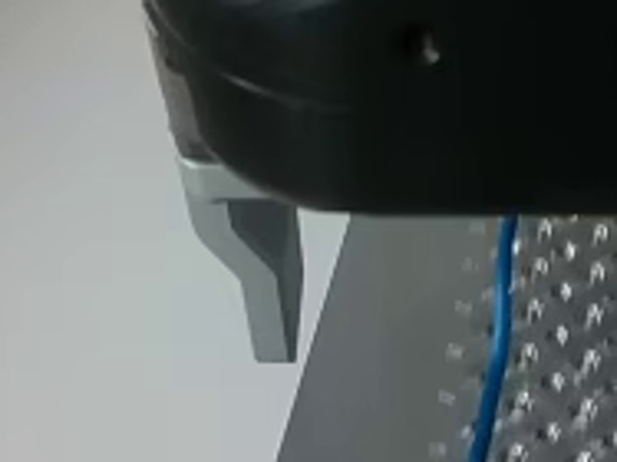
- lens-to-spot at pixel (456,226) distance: 37.2 centimetres.
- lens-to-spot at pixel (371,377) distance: 32.7 centimetres.
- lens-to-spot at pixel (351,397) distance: 32.2 centimetres.
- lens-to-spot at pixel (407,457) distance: 30.3 centimetres.
